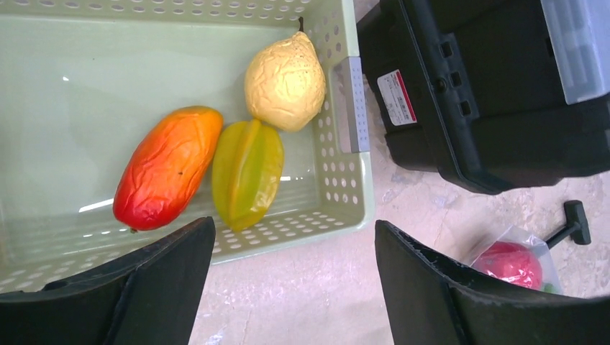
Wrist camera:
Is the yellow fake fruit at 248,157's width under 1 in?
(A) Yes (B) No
(B)
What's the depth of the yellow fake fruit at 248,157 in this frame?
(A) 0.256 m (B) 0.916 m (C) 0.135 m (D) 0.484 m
(A)
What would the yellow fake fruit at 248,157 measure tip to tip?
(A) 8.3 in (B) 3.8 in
(B)
